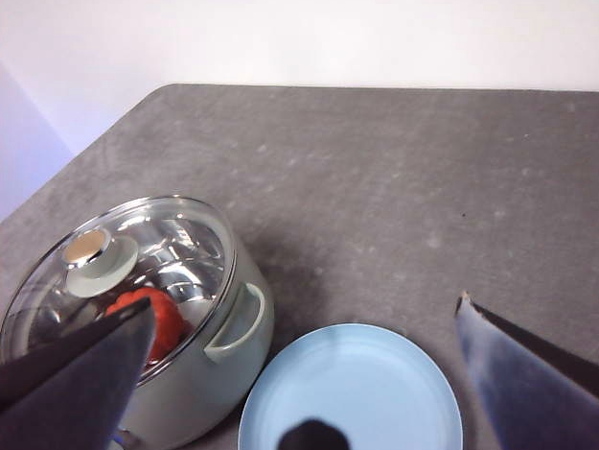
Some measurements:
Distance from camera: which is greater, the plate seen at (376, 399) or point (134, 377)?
plate seen at (376, 399)
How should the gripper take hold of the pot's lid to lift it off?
Grip the knob on top of the lid and lift straight up, keeping the glass level.
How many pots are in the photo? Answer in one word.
One
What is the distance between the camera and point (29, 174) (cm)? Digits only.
140
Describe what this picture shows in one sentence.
A robot gripper's view of a grey tabletop with a light-coloured pot under a glass lid, a red object visible through the glass, and a light blue plate beside it.
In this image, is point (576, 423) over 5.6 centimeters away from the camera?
Yes
